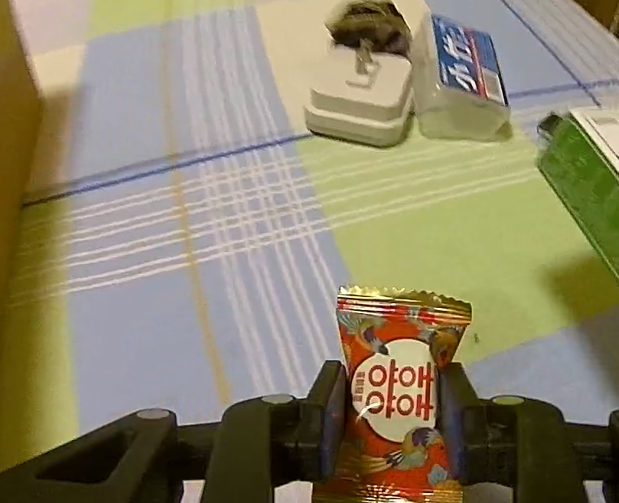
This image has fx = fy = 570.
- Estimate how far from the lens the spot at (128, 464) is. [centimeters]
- 8.0 cm
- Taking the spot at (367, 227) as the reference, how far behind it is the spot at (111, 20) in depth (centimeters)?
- 14.4 cm
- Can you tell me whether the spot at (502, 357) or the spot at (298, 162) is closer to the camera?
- The spot at (502, 357)
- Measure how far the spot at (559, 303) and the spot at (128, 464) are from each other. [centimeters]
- 24.6 cm
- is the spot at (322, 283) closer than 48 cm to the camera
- Yep
